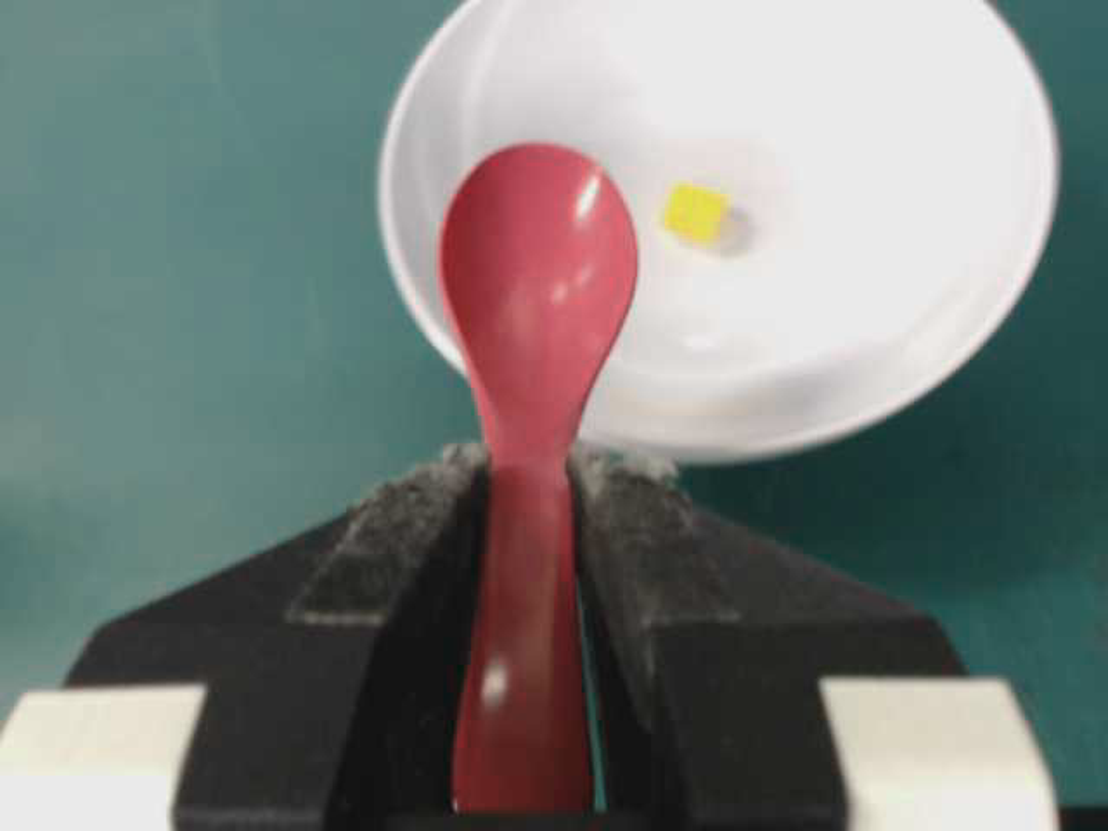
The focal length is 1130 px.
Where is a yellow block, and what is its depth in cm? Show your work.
Location: (698, 208)
Edges: (669, 204), (723, 223)
Apparent size = sqrt((723 - 669)^2 + (223 - 204)^2) = 57 px
Real size: about 1.6 cm
Distance from the camera = focal length * real size / apparent size = 1130 * 1.6 / 57 = 31.7 cm
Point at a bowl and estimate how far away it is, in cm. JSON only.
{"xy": [875, 137], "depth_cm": 29.6}
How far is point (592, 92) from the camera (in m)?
0.31
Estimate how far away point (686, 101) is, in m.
0.32
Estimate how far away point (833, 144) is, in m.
0.30
